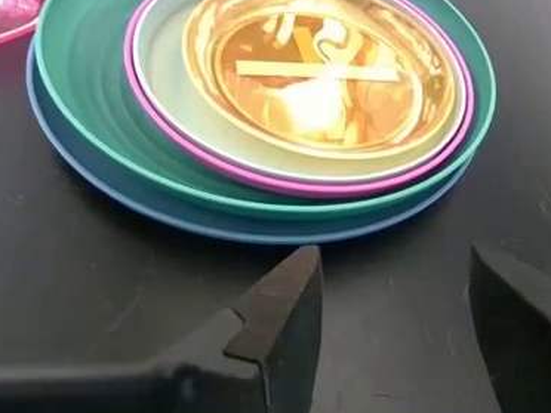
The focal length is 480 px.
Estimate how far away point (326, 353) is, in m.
0.20
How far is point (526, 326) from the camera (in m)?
0.08
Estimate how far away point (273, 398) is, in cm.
6.5
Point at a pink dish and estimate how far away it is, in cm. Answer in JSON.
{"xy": [289, 187], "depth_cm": 20.8}
